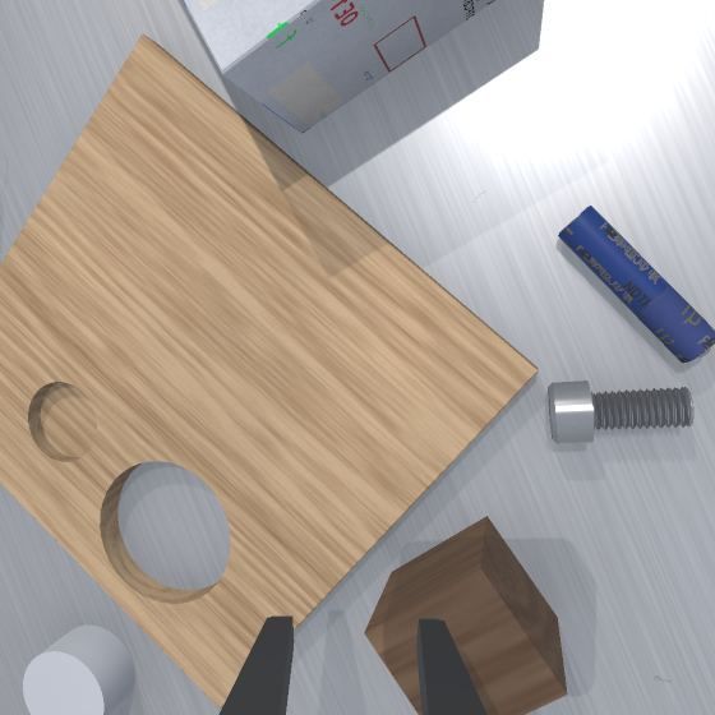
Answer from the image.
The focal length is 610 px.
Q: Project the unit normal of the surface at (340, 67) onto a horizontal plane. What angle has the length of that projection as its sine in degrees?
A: 90
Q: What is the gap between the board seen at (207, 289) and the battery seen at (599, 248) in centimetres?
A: 2.6
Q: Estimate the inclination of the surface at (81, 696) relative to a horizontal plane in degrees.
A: 0
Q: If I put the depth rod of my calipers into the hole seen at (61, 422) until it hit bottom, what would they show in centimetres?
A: 0.5
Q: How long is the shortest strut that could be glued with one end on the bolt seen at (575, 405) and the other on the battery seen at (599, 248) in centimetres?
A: 0.6
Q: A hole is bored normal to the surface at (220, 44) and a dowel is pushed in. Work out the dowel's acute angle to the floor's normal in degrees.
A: 0
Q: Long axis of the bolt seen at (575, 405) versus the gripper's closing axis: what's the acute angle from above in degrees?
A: 7
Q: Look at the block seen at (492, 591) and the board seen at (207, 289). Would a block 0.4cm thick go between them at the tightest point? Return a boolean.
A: True
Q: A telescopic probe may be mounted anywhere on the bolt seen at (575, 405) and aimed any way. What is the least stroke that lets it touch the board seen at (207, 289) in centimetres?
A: 0.4
